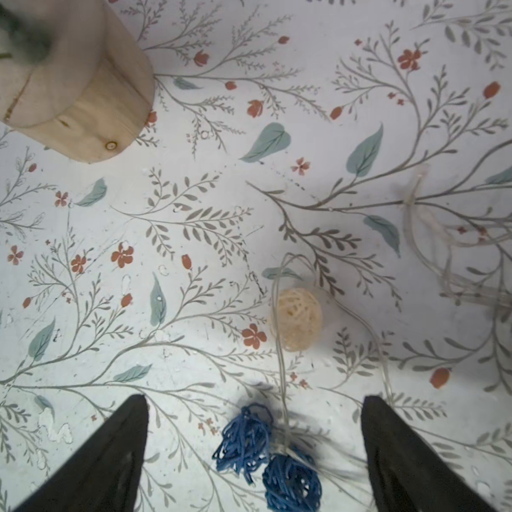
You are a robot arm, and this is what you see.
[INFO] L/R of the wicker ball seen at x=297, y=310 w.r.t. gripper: Right
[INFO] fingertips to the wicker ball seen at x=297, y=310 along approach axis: 3.0 in
